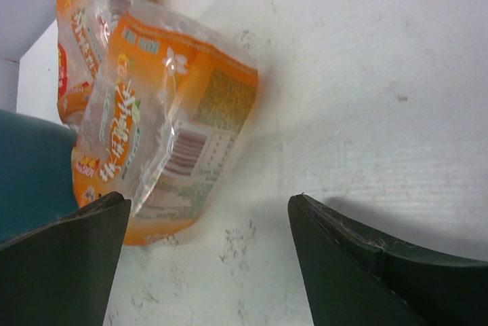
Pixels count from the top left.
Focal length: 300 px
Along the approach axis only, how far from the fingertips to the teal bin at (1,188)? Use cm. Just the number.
4.5
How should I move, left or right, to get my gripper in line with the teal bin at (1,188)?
left
